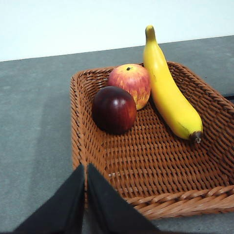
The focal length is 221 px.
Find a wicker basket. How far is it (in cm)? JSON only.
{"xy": [156, 161], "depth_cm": 27.2}
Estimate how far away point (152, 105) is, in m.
0.371
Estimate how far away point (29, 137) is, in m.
0.345
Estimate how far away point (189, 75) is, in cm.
34.4
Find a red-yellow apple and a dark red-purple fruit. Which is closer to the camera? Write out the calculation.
Red-yellow apple: pixel (130, 83), depth ≈ 32.9 cm
Dark red-purple fruit: pixel (114, 110), depth ≈ 29.3 cm
Compare the depths: 29.3 < 32.9
Answer: dark red-purple fruit
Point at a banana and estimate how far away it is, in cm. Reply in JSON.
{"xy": [167, 92], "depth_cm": 32.2}
